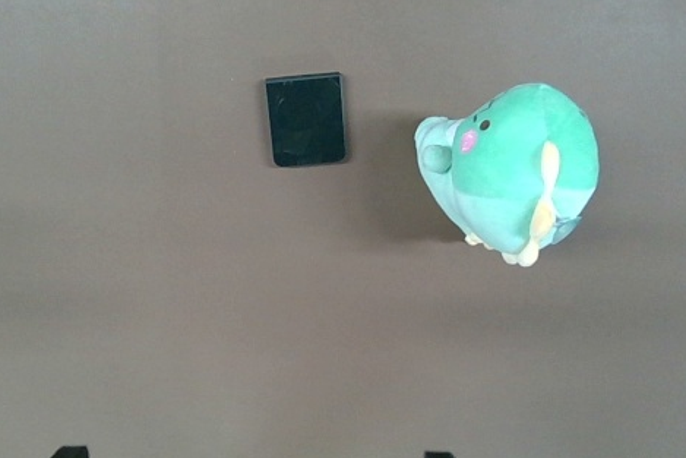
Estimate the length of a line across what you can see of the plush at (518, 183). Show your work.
Real size ≈ 11.2 cm
Opposite edges: (489, 101), (541, 248)
Apparent size = √((541 - 489)² + (248 - 101)²) = 156 px
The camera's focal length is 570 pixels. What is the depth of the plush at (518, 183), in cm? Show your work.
Distance = focal length · real size / apparent size = 570 · 11.2 / 156 = 40.9 cm
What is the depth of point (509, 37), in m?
0.529
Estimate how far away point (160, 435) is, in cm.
67.1
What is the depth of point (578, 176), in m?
0.378
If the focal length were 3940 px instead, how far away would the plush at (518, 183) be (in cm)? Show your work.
Distance = focal length · real size / apparent size = 3940 · 11.2 / 156 = 282.9 cm
